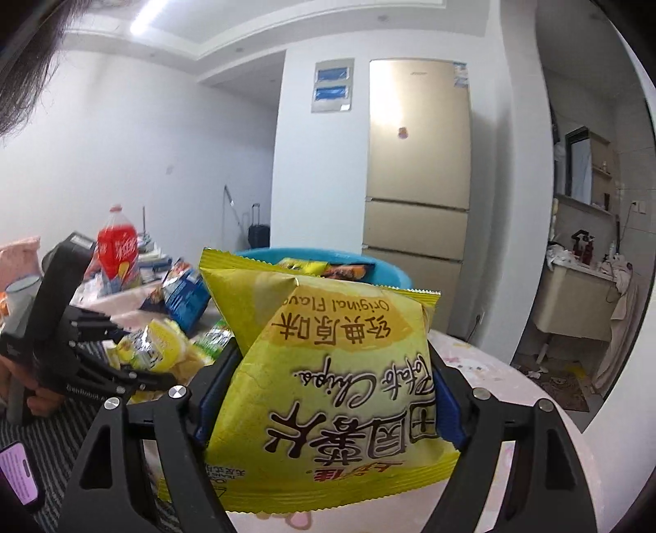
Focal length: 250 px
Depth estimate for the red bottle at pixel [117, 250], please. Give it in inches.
About 14.8 inches.

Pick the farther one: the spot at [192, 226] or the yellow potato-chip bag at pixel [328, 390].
The spot at [192, 226].

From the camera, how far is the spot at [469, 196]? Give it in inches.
About 39.4 inches.

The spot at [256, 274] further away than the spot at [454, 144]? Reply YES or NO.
NO.

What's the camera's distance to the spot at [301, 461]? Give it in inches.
About 2.7 inches.

